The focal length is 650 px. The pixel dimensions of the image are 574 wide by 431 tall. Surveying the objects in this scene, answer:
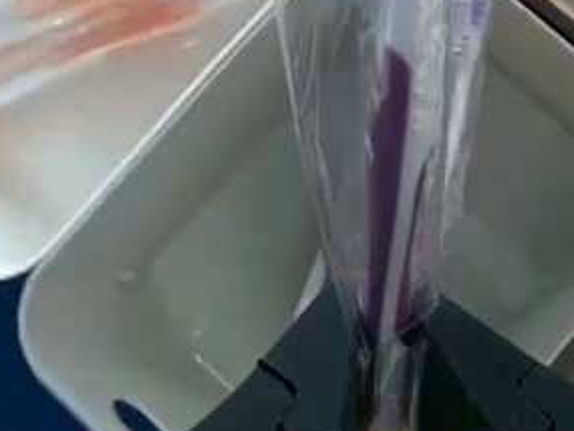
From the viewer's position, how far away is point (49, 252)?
0.193 m

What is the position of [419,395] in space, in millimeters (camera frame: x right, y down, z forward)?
(18, 24, 86)

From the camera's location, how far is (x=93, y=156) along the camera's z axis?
0.272 meters

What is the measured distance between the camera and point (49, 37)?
0.242 metres

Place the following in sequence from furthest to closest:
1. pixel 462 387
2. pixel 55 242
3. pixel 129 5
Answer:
1. pixel 129 5
2. pixel 55 242
3. pixel 462 387

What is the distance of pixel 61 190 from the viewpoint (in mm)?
273

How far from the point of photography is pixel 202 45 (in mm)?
259

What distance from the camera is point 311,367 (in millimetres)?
74

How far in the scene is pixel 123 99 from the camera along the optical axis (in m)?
0.269

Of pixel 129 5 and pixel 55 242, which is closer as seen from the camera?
pixel 55 242

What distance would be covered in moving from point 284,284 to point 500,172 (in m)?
0.098

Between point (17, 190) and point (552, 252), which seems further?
point (17, 190)

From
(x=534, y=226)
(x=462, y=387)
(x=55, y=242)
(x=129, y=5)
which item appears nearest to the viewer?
(x=462, y=387)

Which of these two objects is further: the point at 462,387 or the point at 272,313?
the point at 272,313

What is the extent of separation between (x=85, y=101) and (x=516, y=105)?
0.571ft

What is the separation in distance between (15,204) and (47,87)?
0.169ft

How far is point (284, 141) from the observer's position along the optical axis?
269 millimetres

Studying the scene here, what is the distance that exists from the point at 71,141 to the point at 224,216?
0.228ft

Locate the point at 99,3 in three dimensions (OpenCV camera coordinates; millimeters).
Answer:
(-66, -76, 236)

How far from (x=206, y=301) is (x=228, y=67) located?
106mm

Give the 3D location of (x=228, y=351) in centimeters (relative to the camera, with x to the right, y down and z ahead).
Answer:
(-2.3, 5.4, 26.3)

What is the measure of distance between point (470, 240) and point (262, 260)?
8.4 cm

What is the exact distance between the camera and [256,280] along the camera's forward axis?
26.6 centimetres
